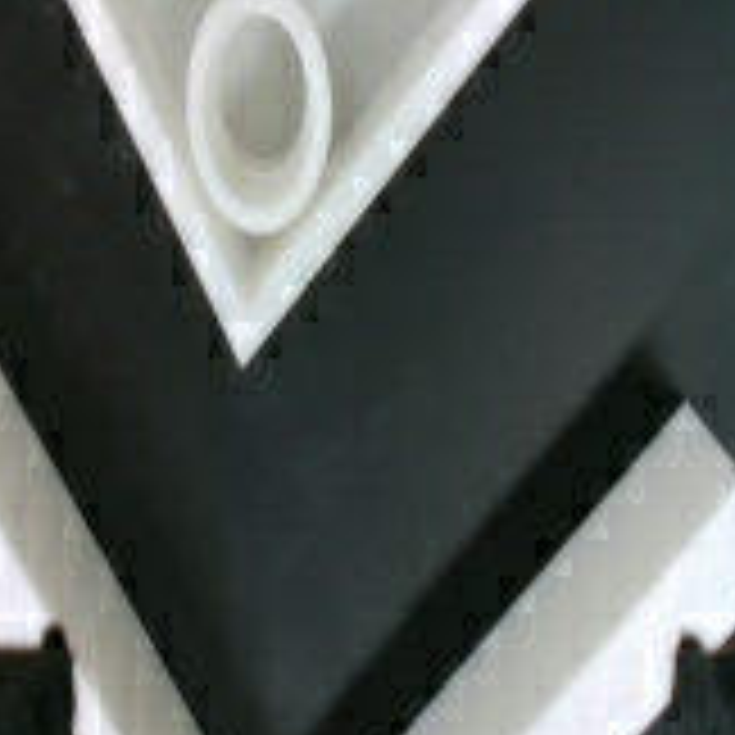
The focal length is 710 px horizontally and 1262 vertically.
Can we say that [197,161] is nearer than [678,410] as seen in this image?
Yes

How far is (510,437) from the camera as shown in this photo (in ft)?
0.709

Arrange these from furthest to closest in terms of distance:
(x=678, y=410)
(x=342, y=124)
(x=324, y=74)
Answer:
(x=678, y=410) → (x=342, y=124) → (x=324, y=74)

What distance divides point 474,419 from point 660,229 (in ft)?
0.197

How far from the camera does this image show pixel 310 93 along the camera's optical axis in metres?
0.172

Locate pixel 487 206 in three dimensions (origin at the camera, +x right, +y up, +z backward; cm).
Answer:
(3.4, 2.5, -20.2)

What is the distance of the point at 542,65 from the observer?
0.196 meters

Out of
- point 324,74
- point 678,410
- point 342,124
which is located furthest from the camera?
point 678,410

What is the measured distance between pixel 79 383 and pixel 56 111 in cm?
4.4

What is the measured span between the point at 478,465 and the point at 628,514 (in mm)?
43

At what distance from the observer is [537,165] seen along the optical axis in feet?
0.661

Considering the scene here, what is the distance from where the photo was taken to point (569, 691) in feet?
0.663

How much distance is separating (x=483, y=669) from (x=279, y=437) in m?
0.073

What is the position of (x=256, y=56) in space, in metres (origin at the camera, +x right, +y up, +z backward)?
(-0.030, 0.047, -0.188)

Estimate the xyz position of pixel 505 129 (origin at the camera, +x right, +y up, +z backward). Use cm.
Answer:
(3.8, 3.7, -19.9)

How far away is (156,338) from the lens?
200mm

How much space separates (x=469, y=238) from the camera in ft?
0.668

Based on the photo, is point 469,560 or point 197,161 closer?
point 197,161

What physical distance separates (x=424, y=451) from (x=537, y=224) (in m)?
0.049

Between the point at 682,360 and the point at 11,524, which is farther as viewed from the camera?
the point at 682,360

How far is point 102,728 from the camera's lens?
0.637ft

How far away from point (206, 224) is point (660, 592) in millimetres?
132

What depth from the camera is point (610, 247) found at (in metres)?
0.208
